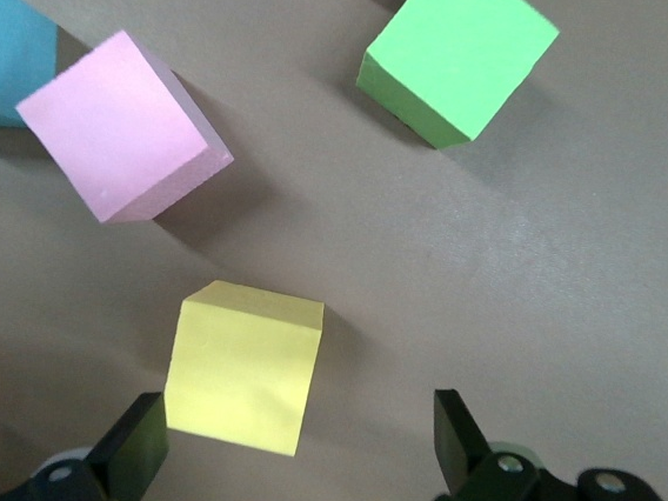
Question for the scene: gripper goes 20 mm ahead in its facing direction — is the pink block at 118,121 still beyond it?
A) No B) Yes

B

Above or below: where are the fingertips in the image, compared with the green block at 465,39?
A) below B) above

A

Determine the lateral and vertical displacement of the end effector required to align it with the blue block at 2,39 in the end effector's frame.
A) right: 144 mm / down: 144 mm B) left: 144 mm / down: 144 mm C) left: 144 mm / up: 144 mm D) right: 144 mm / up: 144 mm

C

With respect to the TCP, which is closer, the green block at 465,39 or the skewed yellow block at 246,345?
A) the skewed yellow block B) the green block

A

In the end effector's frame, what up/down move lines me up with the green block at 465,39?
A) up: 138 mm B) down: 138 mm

A

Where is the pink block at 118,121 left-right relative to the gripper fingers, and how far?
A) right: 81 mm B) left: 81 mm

B

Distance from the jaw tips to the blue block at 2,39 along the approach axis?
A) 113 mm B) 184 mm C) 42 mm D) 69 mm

D

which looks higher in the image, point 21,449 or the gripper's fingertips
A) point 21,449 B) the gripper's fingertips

B

